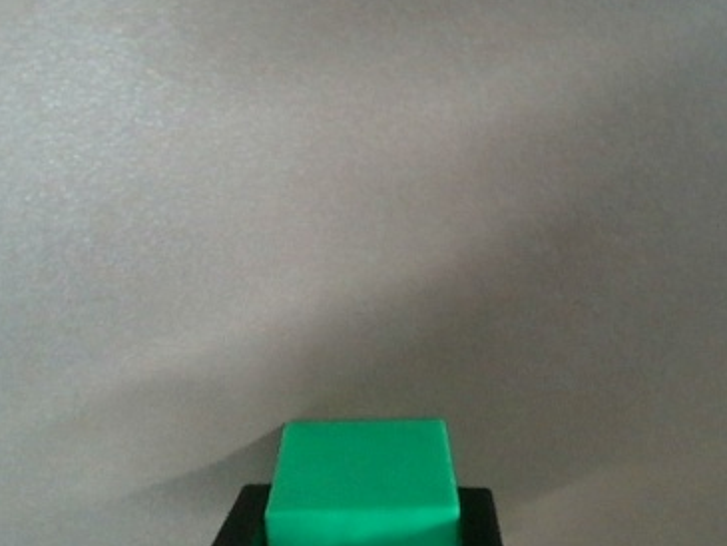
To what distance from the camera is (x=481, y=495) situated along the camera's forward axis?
0.156 metres

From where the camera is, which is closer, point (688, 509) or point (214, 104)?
point (214, 104)

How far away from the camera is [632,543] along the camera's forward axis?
179mm

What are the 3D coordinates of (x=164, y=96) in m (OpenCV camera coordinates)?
(-0.038, -0.034, 0.152)

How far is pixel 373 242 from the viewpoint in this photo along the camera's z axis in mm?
159

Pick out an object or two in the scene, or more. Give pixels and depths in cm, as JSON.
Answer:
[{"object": "green cube", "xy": [363, 543], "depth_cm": 13.9}]

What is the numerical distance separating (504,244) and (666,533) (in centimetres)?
8.2

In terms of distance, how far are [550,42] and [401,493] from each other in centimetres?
9.0

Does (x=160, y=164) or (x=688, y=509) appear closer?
(x=160, y=164)

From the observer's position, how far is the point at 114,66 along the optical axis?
0.150m

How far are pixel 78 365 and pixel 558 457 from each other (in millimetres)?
107

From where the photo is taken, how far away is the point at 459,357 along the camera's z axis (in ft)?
0.545

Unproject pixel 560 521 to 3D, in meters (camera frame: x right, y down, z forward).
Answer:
(0.046, 0.058, 0.177)

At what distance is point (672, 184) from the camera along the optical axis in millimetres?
154

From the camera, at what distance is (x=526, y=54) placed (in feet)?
0.483

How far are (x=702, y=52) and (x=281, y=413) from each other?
0.375 feet

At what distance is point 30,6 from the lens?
0.483ft
